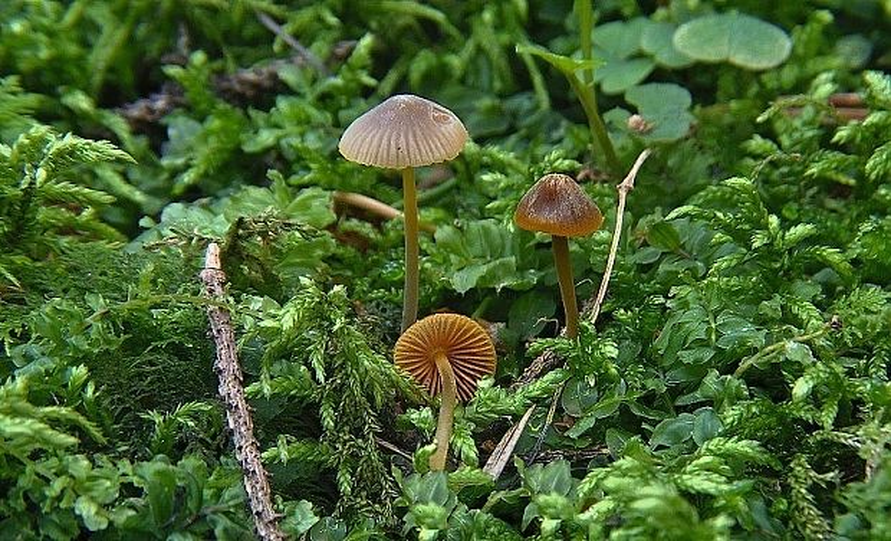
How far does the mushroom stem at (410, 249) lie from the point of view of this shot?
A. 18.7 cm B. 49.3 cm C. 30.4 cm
A

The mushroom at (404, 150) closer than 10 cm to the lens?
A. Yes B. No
B

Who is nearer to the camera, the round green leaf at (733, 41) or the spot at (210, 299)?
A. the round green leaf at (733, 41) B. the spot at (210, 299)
B

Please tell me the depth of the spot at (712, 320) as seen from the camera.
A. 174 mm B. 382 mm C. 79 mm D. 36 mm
A

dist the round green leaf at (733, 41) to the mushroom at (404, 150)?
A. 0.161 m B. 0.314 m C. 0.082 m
C

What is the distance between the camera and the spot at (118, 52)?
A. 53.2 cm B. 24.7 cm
B

